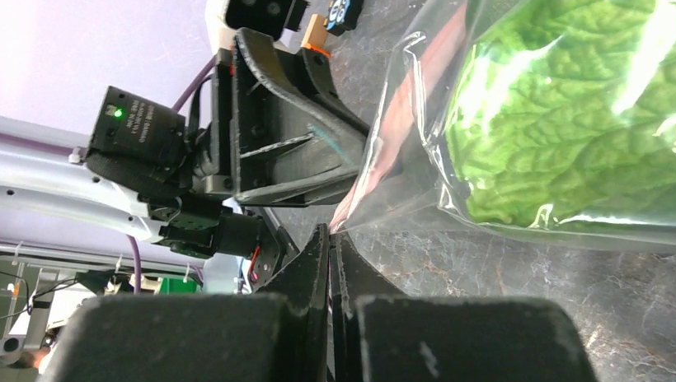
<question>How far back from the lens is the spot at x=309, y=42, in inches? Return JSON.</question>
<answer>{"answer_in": 20.3}</answer>
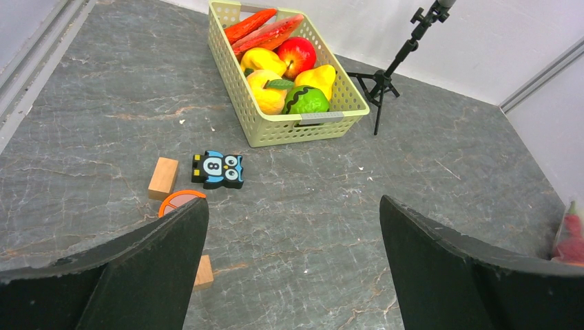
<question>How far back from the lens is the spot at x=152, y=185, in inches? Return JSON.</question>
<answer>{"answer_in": 14.2}</answer>
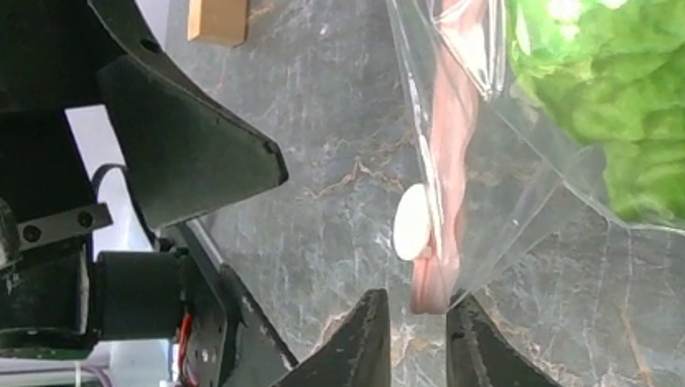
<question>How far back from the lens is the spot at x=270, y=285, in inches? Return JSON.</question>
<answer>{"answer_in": 15.8}</answer>
